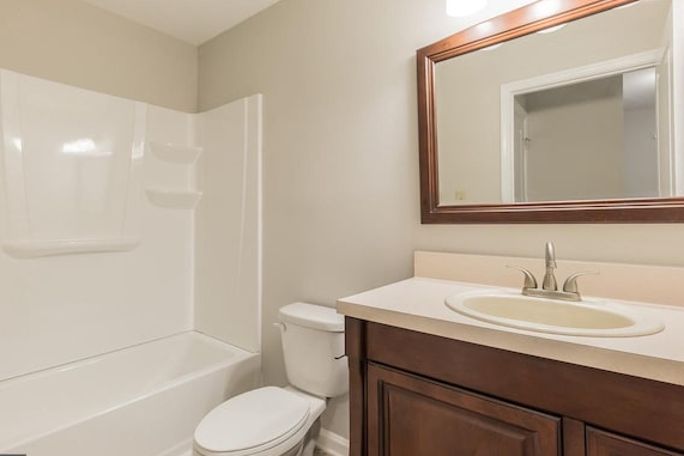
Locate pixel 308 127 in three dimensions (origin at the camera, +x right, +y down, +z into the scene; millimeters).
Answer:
(-183, -538, 1921)

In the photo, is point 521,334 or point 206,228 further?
point 206,228

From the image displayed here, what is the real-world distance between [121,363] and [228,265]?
0.84 meters

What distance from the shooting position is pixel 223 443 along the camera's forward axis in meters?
1.28

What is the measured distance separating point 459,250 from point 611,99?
681 mm

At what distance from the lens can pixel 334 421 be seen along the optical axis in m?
1.82

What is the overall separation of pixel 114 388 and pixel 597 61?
2.74m

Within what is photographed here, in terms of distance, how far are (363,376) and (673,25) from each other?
137cm

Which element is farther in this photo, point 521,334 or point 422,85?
point 422,85

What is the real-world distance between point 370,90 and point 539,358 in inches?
51.3

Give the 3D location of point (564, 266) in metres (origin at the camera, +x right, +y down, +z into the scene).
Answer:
(0.72, 0.12, 1.21)

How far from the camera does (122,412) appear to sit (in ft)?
5.13

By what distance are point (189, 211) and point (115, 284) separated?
2.18ft

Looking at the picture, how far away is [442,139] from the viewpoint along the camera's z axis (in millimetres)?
1480

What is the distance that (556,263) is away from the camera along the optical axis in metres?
1.21

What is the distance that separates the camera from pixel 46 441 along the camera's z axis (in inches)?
53.4

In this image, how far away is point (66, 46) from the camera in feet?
6.54

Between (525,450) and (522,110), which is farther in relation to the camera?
(522,110)

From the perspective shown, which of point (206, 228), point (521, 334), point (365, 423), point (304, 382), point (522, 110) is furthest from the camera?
point (206, 228)

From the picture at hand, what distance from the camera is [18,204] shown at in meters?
1.77

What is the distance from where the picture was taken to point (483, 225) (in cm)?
139

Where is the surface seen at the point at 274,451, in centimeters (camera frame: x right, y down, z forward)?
(-25, 81, 131)

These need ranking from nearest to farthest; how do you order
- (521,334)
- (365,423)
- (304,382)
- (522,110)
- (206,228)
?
(521,334)
(365,423)
(522,110)
(304,382)
(206,228)
